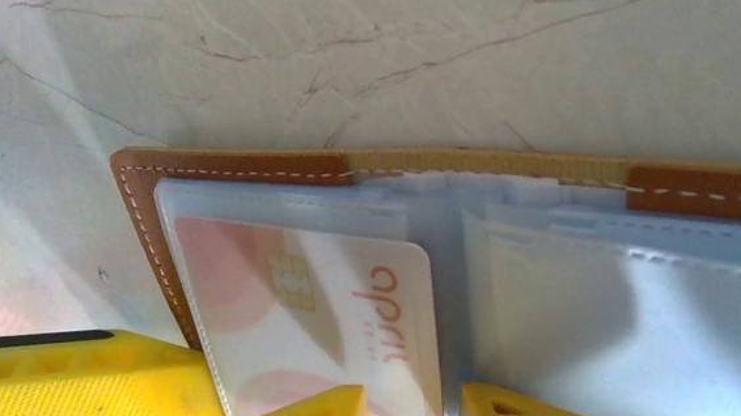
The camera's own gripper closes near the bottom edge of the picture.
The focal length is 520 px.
<question>Distance from the end of the fingers to the white credit card @ (x=303, y=312), please. Give it in centimetres. Leave out the unit.</question>
<answer>2.7</answer>
